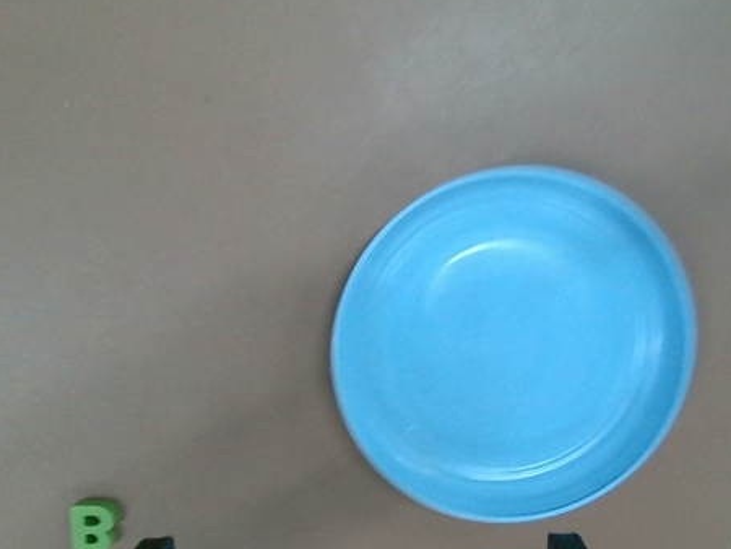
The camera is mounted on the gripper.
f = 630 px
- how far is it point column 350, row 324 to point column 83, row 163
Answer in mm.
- Roughly 169 mm
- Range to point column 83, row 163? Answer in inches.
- Roughly 13.9 in
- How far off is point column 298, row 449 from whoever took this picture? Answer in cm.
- Roughly 37.0 cm
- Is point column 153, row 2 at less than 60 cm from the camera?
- Yep
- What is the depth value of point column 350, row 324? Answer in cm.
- Roughly 34.0 cm
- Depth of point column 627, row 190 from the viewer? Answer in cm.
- Roughly 34.9 cm
